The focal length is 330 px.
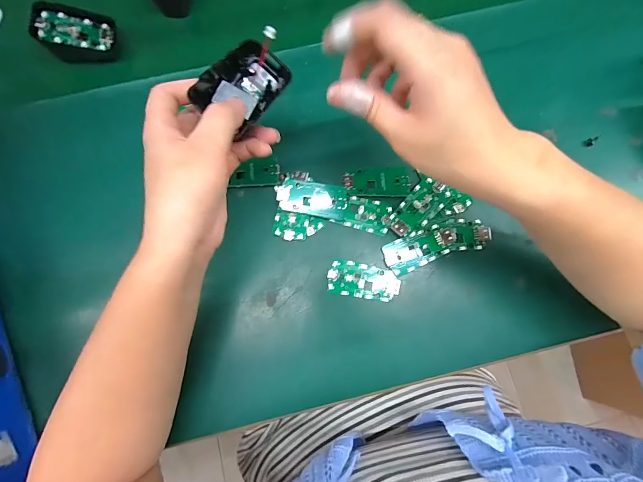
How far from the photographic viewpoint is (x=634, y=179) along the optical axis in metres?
0.316

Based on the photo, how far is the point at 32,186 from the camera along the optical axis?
0.334 meters

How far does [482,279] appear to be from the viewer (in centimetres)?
30.3

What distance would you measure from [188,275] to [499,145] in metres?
0.195

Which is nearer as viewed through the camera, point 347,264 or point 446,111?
point 446,111

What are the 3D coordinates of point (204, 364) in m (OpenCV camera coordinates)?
(-0.101, 0.107, 0.282)

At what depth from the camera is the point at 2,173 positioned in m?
0.324

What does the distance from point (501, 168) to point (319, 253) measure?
169 millimetres

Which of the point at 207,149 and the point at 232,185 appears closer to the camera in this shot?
the point at 207,149

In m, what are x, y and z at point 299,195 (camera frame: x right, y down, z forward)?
(-0.020, -0.042, 0.302)

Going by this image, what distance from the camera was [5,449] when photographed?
0.799ft

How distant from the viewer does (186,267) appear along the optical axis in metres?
0.198

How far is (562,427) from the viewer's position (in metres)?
0.247

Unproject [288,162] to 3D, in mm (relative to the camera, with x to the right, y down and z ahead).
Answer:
(-33, -78, 321)

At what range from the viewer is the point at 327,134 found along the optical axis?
12.73 inches

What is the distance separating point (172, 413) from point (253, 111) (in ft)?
0.782

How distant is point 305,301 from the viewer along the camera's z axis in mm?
300

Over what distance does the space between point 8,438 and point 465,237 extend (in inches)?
16.09

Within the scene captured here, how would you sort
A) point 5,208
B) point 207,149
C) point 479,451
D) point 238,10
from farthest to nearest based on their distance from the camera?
point 238,10
point 5,208
point 479,451
point 207,149

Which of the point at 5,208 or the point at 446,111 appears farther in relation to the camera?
the point at 5,208

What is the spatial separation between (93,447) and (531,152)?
0.308 m

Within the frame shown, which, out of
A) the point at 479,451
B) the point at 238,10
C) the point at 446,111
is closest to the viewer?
the point at 446,111
